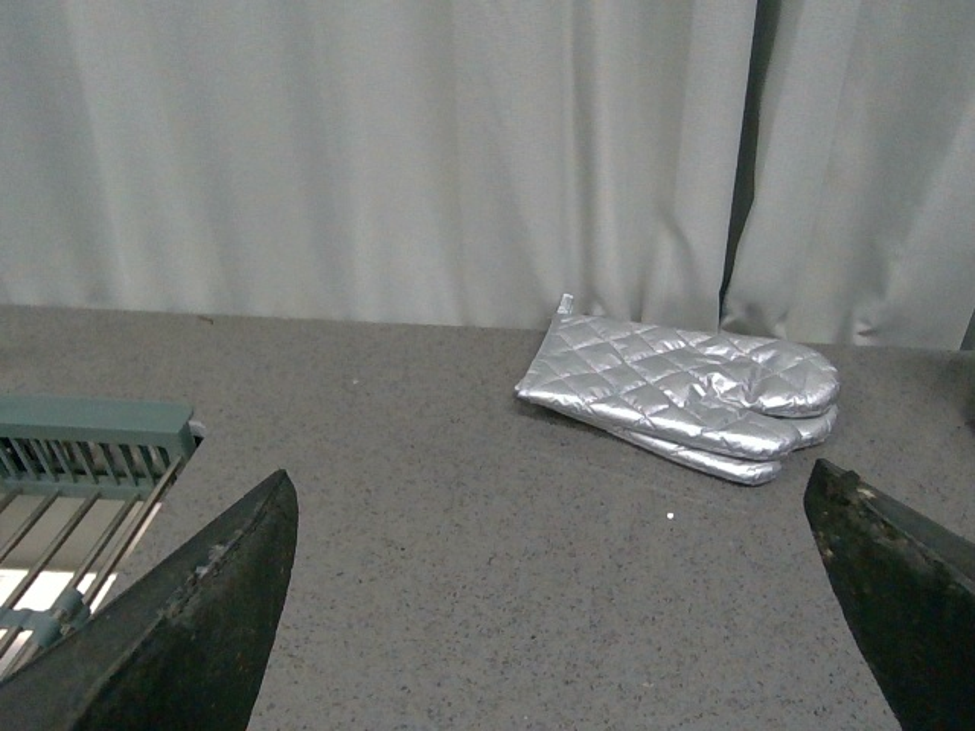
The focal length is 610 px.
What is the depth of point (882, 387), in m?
0.58
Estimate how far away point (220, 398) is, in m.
0.54
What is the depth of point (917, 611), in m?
0.08
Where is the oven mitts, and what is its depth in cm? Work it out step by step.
Position in the image: (687, 401)
Edge pixels: (534, 359), (831, 428)
Apparent size = √((831 − 534)² + (428 − 359)²) = 305 px
Physical size ≈ 25.0 cm
Depth = focal length × physical size ÷ apparent size = 610 × 25.0 ÷ 305 = 50.0 cm
